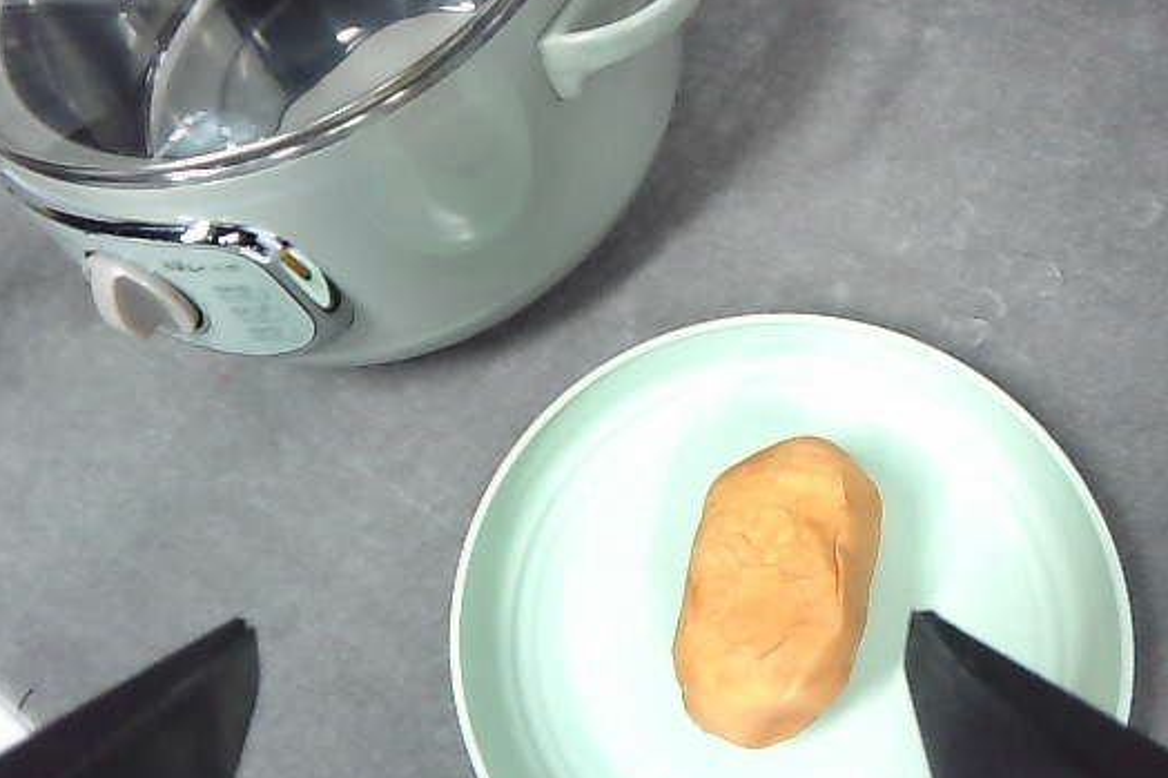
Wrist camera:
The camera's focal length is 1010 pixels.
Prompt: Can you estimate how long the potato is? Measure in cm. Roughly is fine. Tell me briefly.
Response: That's around 9 cm.

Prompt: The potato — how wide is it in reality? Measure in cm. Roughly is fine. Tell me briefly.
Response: My estimate is 5 cm.

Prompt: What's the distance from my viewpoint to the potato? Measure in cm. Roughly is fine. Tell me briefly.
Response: The camera is 28 cm from the potato.

